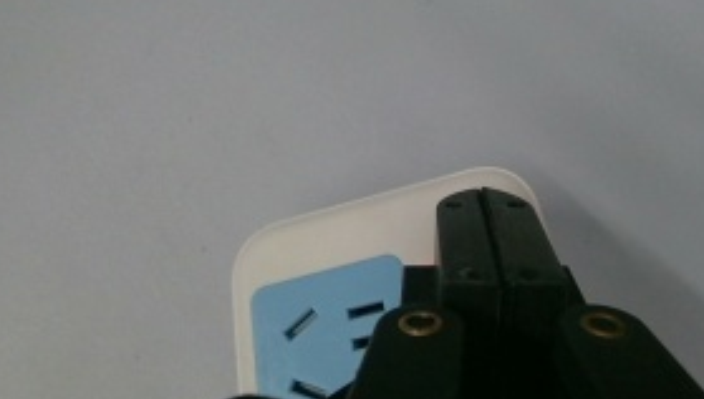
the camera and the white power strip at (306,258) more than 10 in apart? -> No.
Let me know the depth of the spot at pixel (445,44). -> Around 16.7 cm.
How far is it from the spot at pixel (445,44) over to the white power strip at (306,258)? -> Around 8.5 cm.
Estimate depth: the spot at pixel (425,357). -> Around 6.5 cm.
